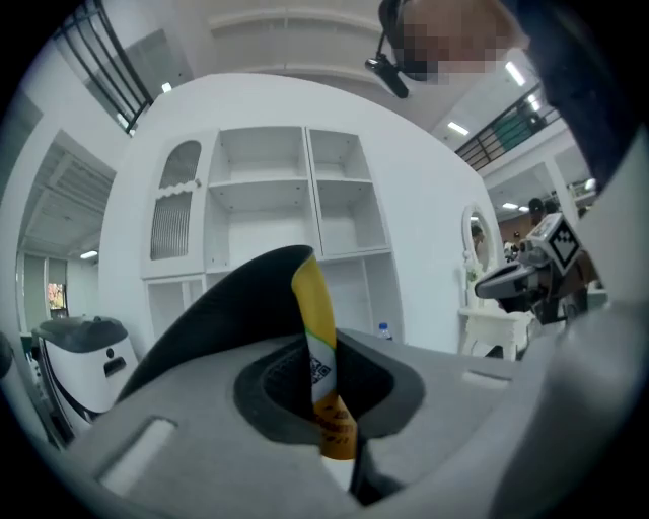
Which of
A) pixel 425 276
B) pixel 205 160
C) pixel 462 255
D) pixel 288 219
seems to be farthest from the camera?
pixel 462 255

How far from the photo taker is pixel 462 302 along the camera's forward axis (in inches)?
36.49

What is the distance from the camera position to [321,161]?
0.824 m

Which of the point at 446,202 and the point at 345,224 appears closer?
the point at 345,224

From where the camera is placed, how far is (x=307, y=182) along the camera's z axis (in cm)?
55.3

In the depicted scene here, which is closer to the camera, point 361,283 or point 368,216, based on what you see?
point 368,216

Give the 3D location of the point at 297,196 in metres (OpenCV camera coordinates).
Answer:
(-0.122, -0.280, 0.658)

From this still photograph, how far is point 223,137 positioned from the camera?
1.711 ft

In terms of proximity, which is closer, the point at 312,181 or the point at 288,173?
the point at 312,181

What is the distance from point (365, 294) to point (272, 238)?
1.875ft

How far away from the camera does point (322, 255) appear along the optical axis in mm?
524

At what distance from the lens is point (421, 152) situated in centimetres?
106.2

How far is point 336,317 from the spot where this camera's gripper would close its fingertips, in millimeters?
702

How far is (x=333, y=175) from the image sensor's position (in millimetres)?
845

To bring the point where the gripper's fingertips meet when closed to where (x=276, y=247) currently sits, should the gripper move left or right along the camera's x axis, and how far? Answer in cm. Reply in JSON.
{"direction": "left", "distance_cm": 24.1}

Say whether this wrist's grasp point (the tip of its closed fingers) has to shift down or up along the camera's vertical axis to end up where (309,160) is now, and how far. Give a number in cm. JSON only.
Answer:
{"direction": "up", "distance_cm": 45.2}

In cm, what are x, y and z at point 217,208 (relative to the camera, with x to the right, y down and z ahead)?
(-44.3, -20.6, 54.3)

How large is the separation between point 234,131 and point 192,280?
656 mm

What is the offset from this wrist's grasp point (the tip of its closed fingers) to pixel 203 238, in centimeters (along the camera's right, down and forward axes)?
(-40.8, -11.7, 31.6)

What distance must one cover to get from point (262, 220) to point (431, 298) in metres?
1.117

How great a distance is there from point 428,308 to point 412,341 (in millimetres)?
233

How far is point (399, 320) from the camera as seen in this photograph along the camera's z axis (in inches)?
22.58

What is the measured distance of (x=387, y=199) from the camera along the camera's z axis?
0.890 meters

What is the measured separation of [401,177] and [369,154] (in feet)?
0.902

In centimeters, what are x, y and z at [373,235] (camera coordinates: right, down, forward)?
(22.3, -10.2, 67.5)

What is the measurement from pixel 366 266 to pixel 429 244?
51.4 centimetres

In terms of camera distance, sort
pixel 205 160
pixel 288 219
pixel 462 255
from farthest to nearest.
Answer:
1. pixel 462 255
2. pixel 288 219
3. pixel 205 160
